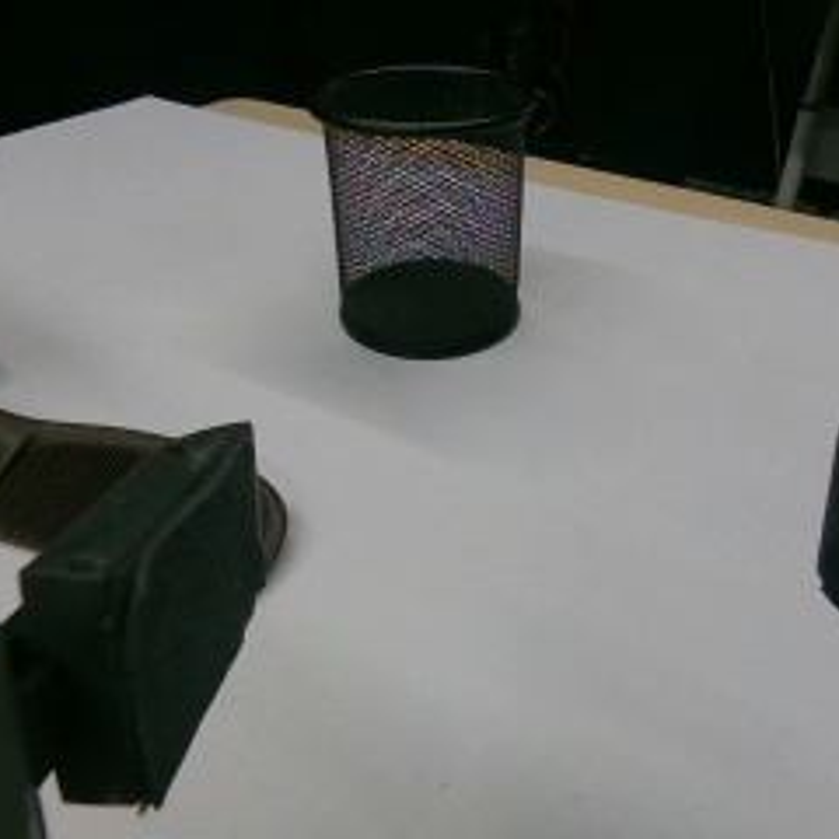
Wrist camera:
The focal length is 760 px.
> If you cropped inward from the right edge of this photo, which would be cut off first, the comb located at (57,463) or the cup?
the cup
> Reading this photo right to left, which comes first, the cup or the comb?
the cup
